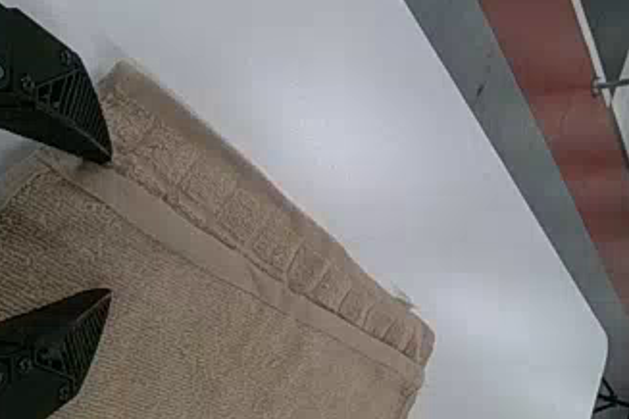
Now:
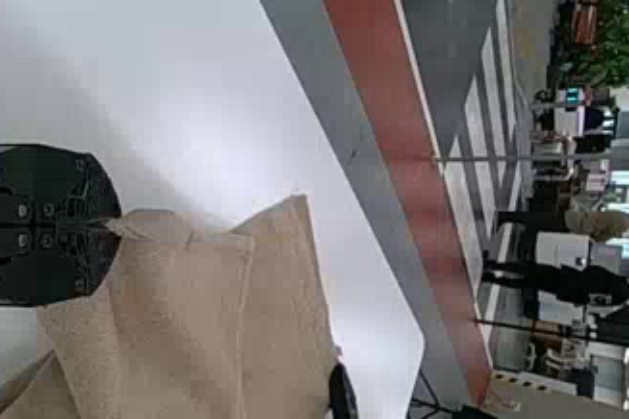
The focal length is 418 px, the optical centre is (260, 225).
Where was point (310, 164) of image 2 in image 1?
[387, 66]
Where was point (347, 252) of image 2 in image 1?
[471, 220]
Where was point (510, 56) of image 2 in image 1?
out of view
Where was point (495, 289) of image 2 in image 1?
out of view
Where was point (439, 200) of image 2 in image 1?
[605, 139]
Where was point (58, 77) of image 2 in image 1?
out of view
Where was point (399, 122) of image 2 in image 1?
[543, 44]
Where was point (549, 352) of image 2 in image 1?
out of view
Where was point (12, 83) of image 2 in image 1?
out of view
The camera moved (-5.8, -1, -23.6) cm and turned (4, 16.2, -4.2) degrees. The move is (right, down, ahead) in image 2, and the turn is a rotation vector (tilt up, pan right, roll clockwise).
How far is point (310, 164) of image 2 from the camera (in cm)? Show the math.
In image 1: (387, 66)
Lens distortion: small
With the camera's turn undone = (387, 66) rotated by (-4, -16.2, 4.2) degrees = (273, 110)
Parallax in y = 110 − 164 = -54 px
Pixels from centre = 110 − 225 = -115 px
Depth = (focal length × move down − pixels from centre × move ahead) / parallax = (418 × (-1) − (-115) × (-23.6)) / (-54) = (-418 − 2714) / (-54) = -3132 / (-54) = 58.0 cm
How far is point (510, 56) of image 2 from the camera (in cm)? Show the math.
In image 1: out of view, so can't triangulate
Estimated depth ≈ 604.9 cm
